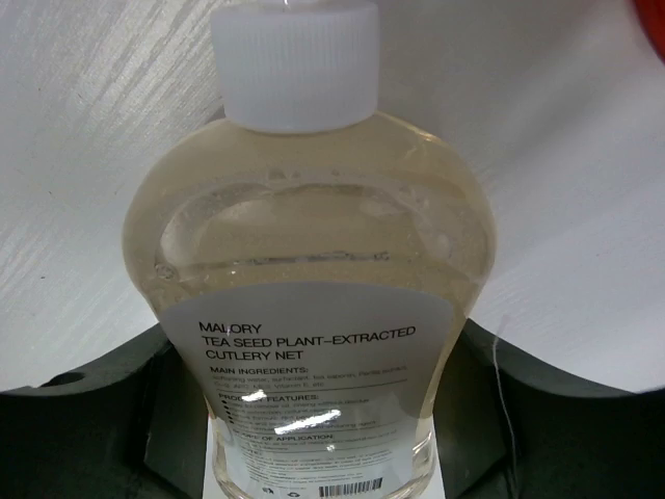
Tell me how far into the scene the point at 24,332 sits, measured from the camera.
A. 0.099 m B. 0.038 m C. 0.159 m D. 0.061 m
C. 0.159 m
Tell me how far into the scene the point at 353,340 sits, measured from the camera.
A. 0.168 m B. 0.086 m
B. 0.086 m
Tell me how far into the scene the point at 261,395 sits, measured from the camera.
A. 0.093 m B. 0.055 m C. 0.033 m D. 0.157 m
A. 0.093 m
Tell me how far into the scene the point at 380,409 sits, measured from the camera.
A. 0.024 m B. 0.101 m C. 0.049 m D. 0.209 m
B. 0.101 m
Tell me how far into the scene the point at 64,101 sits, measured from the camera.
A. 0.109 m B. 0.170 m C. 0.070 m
A. 0.109 m
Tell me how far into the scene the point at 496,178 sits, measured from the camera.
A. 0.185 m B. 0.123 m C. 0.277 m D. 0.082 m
B. 0.123 m
